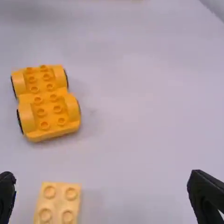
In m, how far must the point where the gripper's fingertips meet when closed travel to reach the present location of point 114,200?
0.083

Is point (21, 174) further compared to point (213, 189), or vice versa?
point (21, 174)

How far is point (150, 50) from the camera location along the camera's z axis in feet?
1.077

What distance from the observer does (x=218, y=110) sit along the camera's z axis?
268 mm

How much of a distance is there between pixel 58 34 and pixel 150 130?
0.724 feet

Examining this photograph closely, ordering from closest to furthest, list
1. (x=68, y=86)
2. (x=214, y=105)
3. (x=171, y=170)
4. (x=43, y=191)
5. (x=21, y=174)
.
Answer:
1. (x=43, y=191)
2. (x=21, y=174)
3. (x=171, y=170)
4. (x=68, y=86)
5. (x=214, y=105)

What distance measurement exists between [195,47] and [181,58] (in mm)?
60

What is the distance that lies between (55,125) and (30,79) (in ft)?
0.221

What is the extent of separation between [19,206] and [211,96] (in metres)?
0.284

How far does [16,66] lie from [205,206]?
0.255 meters

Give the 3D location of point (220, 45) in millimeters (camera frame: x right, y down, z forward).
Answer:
(226, -140, 394)

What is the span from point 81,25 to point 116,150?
25.3 cm

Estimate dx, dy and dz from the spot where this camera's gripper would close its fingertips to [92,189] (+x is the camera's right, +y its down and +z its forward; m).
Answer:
(-0.013, 0.035, 0.072)

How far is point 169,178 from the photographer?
189 millimetres

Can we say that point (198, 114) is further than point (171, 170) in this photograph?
Yes

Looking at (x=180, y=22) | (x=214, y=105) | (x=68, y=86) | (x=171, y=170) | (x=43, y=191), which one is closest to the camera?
(x=43, y=191)

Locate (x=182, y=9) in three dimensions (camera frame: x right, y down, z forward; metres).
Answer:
(0.179, -0.260, 0.475)

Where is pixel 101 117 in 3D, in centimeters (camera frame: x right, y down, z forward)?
(-1.3, 0.7, 21.8)

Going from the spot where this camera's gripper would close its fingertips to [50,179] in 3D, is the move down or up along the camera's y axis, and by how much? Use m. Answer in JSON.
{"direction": "down", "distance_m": 0.026}

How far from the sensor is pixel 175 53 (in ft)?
1.111

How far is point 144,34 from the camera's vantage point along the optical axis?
0.358 m

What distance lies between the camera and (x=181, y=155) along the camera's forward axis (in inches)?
8.20

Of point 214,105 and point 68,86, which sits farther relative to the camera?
point 214,105

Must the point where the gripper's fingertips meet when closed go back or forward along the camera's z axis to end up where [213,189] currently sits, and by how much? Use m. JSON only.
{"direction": "back", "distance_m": 0.018}

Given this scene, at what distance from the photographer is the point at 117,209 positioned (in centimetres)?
16.1

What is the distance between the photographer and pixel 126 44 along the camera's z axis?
32.5 centimetres

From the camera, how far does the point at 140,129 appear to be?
0.219 metres
